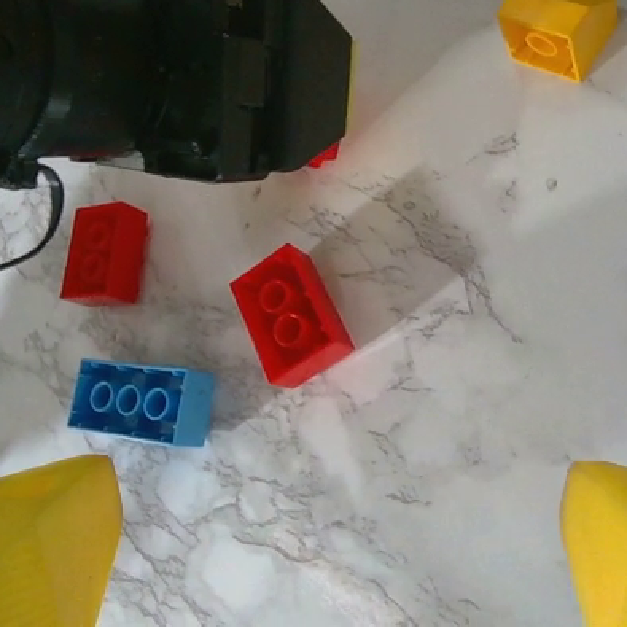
In image terms, is the needed movement of the yellow lego at [557, 26] to the left or to the right to align it with the gripper? left
Which direction in the image should the small blue lego at [158, 405] move to be in line with the gripper? Say right or left. right
For a robot that picked up the small blue lego at [158, 405], which way would it carry it to reach the red lego at [293, 320], left or right in the frame? right
Hey, if I nudge the gripper 10 centimeters forward, are the fingertips going to end up short of the small blue lego at [158, 405]? True or false? true
Assuming the yellow lego at [557, 26] stays put, should the small blue lego at [158, 405] be carried down or up in the picture to reach it? up
